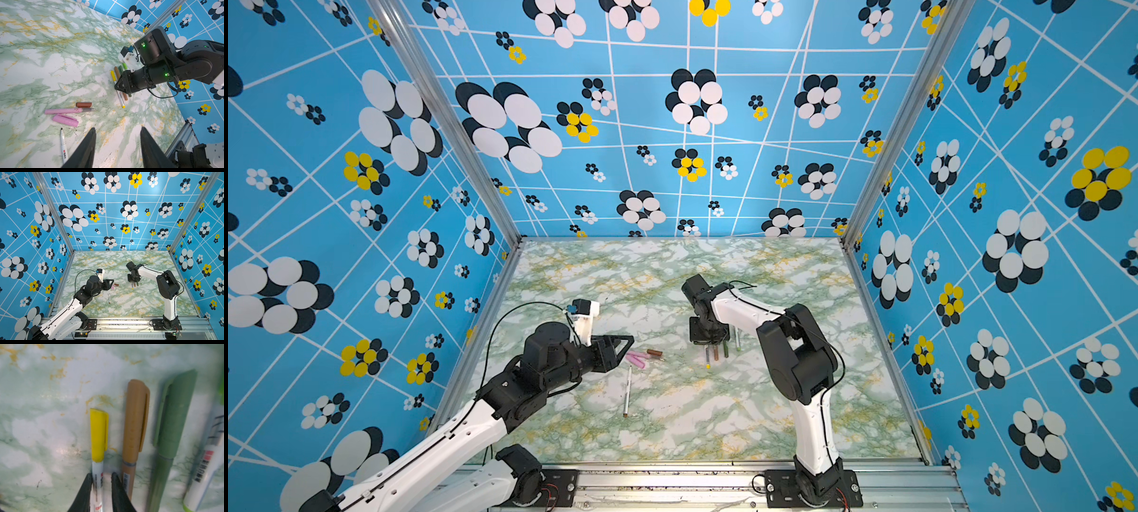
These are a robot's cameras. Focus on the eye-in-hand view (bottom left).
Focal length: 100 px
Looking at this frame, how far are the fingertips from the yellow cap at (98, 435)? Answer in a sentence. It's 4.6 centimeters.
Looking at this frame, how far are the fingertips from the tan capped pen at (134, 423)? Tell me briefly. Estimated at 6.2 centimeters.
